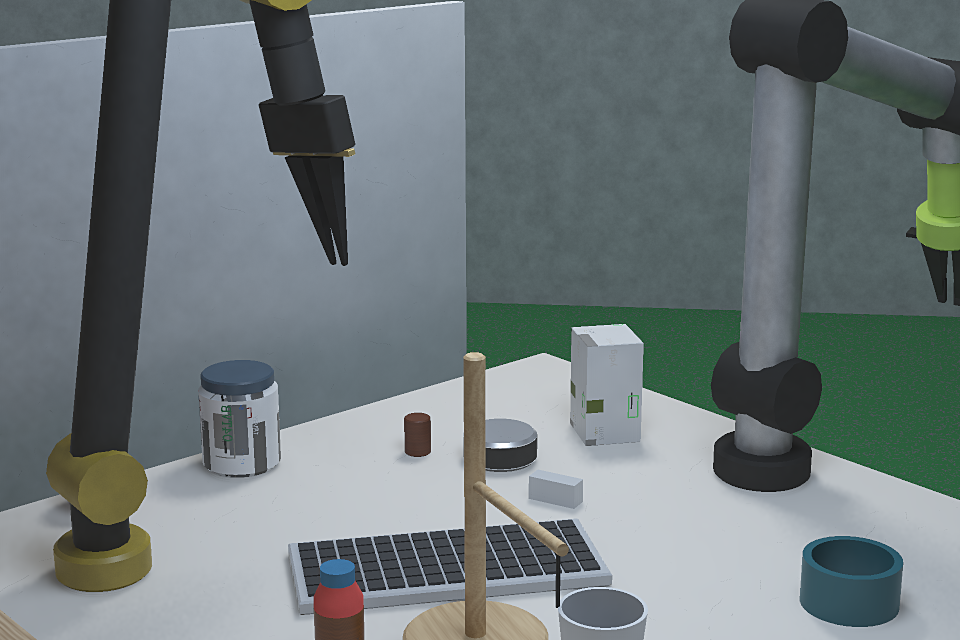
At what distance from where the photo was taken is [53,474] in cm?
153.6

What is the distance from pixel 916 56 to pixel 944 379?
2.62m

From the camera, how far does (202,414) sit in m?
1.79

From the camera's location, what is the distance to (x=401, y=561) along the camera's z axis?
1554 millimetres

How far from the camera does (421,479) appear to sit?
178.7 centimetres

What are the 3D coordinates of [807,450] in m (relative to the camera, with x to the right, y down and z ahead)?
(0.364, 0.145, 1.773)

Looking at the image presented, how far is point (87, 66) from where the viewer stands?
6.073 ft

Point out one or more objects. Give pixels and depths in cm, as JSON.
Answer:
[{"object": "block", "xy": [556, 489], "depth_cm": 171.5}, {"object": "can", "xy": [509, 445], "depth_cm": 179.6}]

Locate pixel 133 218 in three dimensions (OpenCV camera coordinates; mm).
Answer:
(-319, -93, 1468)

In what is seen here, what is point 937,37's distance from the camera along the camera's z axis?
4507 mm

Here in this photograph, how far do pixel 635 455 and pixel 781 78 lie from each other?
476 mm

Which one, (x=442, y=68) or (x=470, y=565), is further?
(x=442, y=68)

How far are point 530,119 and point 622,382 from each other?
2.92 metres

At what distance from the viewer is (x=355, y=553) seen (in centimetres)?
157.1

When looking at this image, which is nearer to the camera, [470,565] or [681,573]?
[470,565]

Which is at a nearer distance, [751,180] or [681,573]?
[681,573]

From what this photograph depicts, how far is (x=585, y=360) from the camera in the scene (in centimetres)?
185.3

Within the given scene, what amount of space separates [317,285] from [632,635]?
103.4 cm
